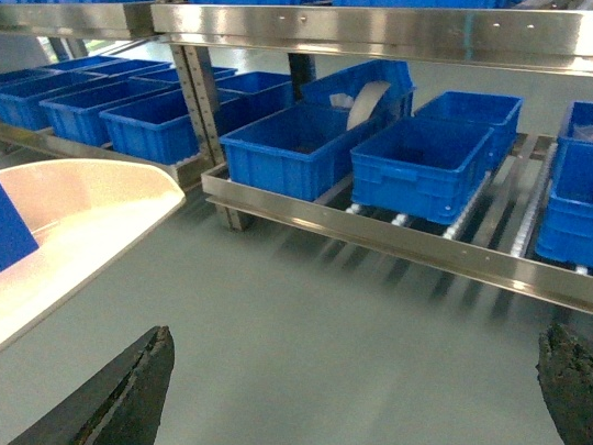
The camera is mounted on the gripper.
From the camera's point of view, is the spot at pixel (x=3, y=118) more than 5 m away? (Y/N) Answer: N
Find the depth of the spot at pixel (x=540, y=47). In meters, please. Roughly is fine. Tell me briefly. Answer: 0.8 m.
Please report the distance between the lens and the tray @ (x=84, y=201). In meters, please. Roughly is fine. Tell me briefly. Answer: Looks like 0.4 m.
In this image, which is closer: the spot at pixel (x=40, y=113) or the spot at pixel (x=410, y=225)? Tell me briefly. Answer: Looks like the spot at pixel (x=410, y=225).
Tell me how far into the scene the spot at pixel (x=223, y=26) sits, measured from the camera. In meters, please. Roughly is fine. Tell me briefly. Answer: Roughly 1.1 m from the viewpoint.
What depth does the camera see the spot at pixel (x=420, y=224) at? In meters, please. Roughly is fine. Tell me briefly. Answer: Its depth is about 1.3 m.
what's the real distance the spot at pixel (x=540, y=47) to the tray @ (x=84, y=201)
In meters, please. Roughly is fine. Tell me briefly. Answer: That's roughly 0.8 m.
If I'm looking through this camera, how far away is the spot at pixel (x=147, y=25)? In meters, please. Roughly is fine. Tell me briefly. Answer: Roughly 1.3 m from the viewpoint.
